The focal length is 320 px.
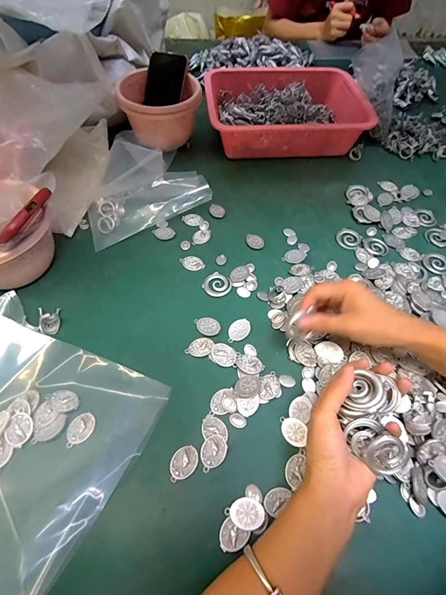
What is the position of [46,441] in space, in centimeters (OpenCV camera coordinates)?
(-18.4, 15.0, 33.1)

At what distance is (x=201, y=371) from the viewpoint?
14.87 inches

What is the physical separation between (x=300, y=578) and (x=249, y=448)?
116 mm

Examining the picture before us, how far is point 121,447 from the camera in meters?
0.324

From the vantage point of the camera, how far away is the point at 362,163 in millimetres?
624

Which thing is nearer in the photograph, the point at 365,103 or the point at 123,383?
the point at 123,383

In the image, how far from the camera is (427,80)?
78.0cm

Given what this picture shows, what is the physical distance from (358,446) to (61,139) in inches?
21.83

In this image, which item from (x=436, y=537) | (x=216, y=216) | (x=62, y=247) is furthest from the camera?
(x=216, y=216)

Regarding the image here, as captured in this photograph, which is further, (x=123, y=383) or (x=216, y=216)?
(x=216, y=216)

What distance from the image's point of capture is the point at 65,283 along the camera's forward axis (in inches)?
17.69

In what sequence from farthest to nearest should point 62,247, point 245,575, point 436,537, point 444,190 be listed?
point 444,190, point 62,247, point 436,537, point 245,575

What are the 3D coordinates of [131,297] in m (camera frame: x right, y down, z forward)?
(-0.125, 0.000, 0.435)

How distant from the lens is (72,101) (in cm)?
49.8

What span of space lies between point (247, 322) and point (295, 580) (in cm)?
25.3

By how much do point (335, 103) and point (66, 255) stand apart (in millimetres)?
624

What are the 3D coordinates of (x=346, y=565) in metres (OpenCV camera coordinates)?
(0.112, 0.243, 0.288)

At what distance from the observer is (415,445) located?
0.333 metres

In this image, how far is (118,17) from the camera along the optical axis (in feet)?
1.995

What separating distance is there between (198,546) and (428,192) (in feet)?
2.121

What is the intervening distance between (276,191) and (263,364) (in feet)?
1.109

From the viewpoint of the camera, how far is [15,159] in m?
0.416

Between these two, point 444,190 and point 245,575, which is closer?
point 245,575
